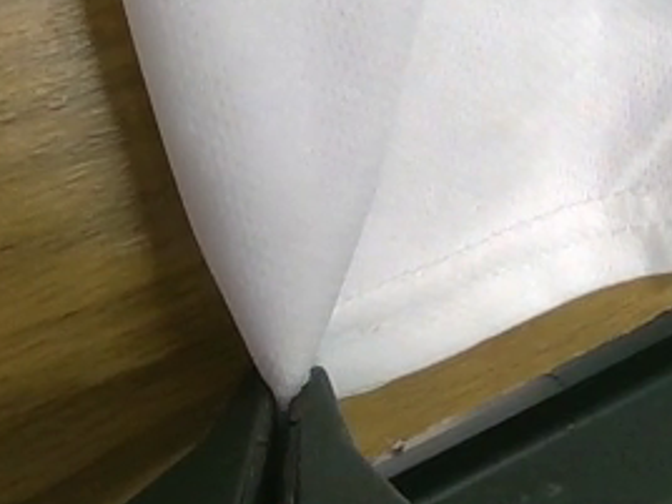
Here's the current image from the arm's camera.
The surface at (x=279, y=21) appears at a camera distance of 0.122 m.
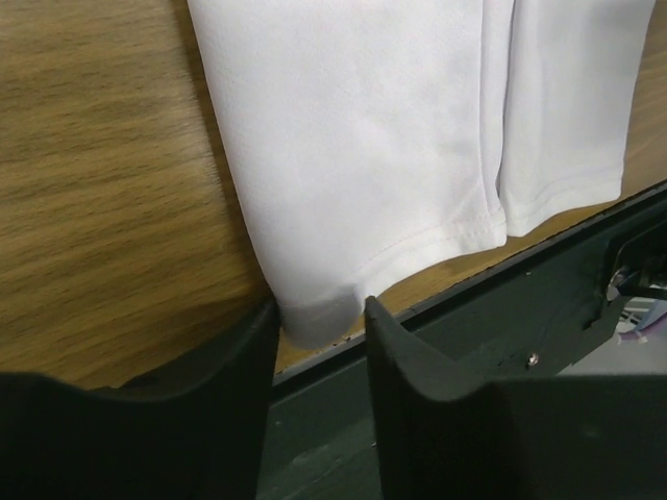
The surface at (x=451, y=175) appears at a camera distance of 0.165 m.
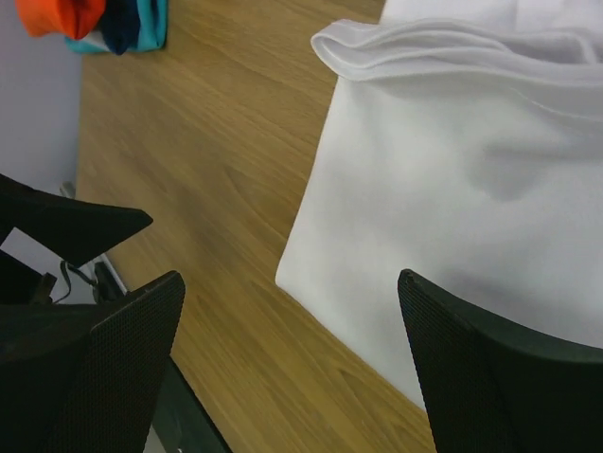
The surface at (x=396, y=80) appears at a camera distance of 0.163 m.
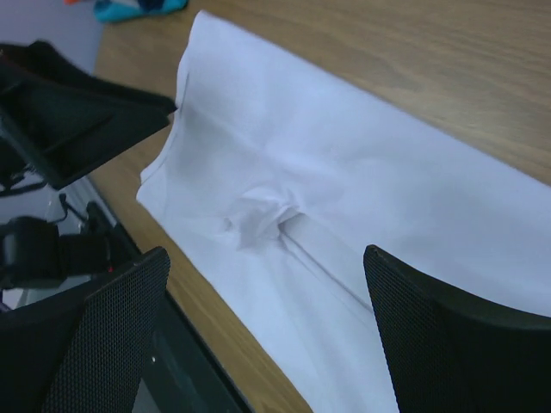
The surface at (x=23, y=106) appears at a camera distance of 0.205 m.
